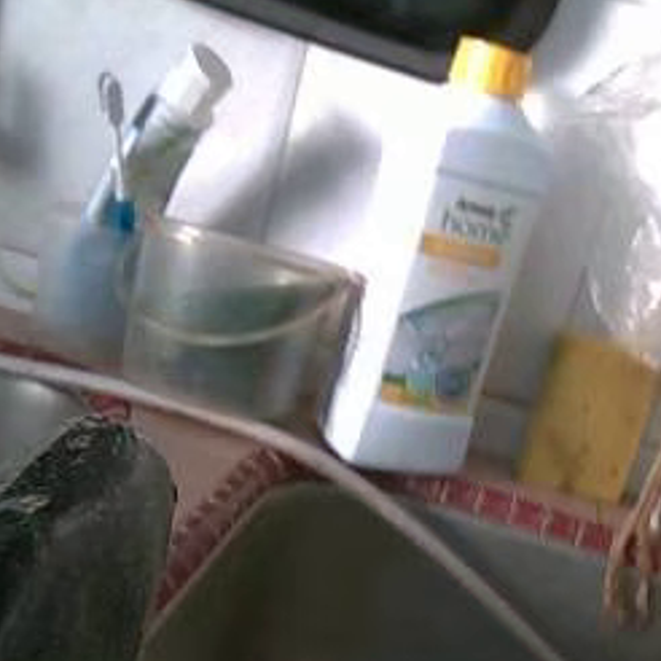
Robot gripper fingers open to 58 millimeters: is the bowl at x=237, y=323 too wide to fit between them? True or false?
True.
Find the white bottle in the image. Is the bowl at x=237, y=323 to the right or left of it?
left
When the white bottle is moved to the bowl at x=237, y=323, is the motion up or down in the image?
down
